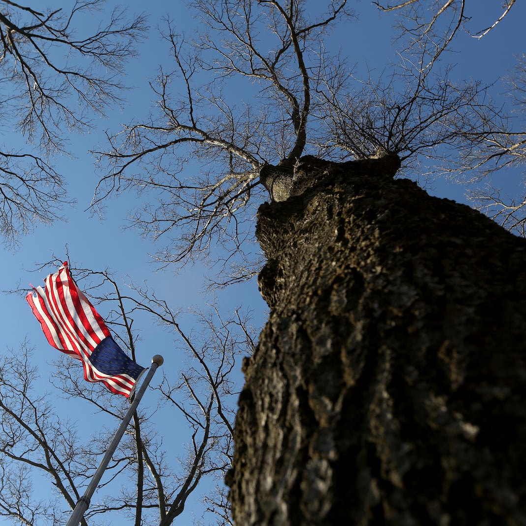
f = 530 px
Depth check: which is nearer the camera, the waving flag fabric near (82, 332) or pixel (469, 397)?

Pixel (469, 397).

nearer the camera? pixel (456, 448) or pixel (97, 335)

Pixel (456, 448).

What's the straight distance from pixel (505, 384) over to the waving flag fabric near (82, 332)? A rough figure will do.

4.0 metres.

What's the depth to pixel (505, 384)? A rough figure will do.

1.3 metres.

